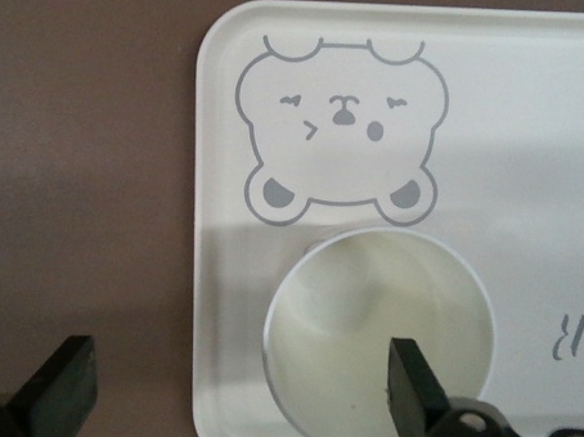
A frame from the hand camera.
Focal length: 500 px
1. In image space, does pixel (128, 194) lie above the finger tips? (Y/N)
Y
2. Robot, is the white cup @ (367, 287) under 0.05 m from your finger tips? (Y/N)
N
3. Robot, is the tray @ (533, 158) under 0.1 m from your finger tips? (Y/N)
N
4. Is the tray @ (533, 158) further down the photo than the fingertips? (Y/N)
N
